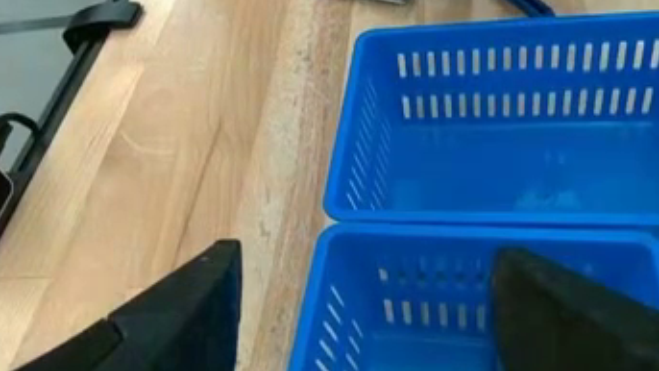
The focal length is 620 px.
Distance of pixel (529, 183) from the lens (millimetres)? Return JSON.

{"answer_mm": 291}

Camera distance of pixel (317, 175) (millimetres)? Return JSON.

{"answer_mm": 320}

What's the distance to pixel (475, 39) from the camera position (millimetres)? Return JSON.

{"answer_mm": 290}

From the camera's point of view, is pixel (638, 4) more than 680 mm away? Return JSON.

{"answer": false}

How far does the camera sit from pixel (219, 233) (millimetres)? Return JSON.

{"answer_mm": 307}

